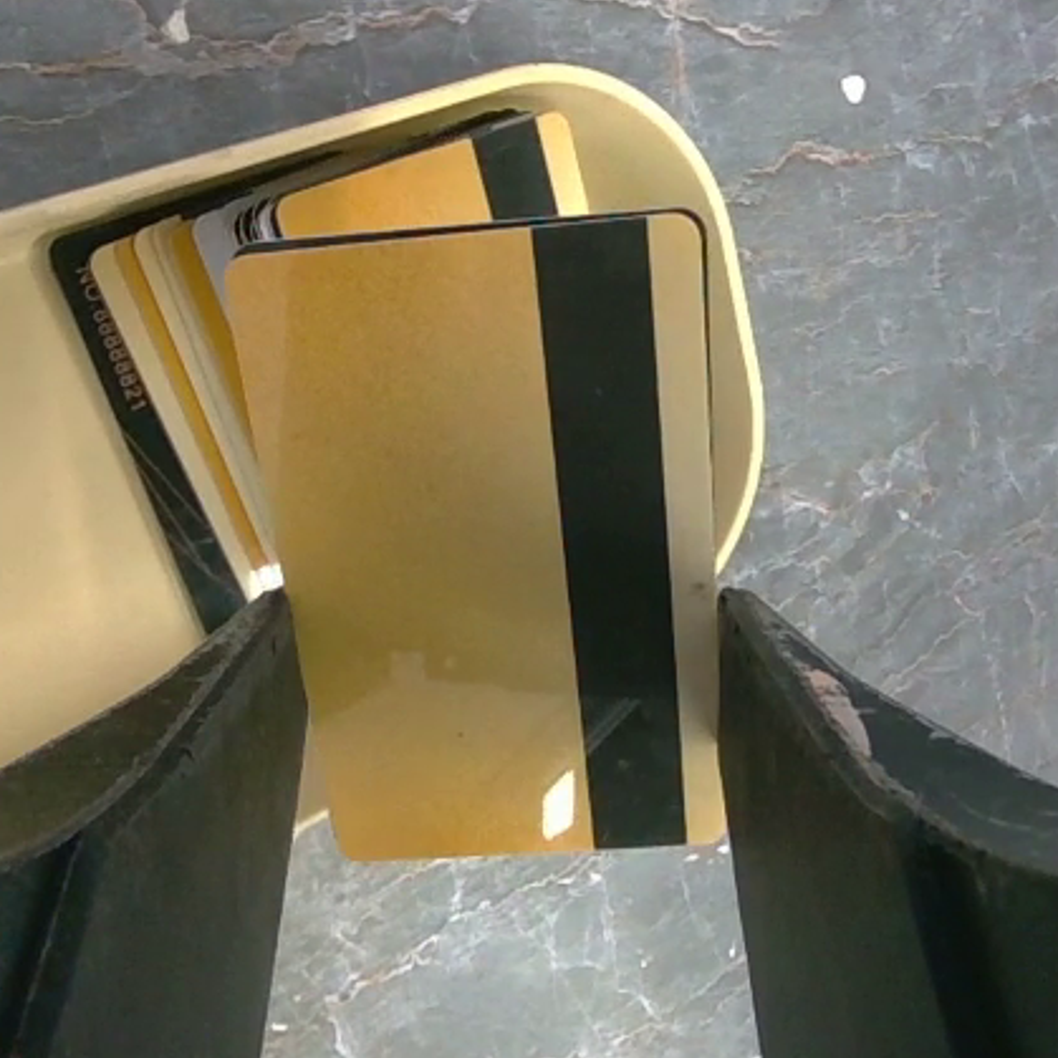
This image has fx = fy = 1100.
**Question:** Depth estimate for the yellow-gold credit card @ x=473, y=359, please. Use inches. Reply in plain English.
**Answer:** That's 4.9 inches.

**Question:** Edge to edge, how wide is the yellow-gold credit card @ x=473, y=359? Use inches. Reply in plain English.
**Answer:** 2.0 inches or so.

